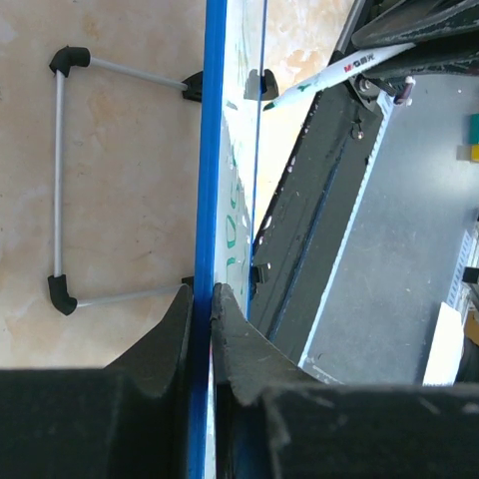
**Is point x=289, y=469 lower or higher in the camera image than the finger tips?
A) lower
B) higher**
A) lower

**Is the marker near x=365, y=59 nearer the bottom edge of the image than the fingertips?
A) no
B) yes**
A) no

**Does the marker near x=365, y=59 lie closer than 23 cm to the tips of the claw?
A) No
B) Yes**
B) Yes

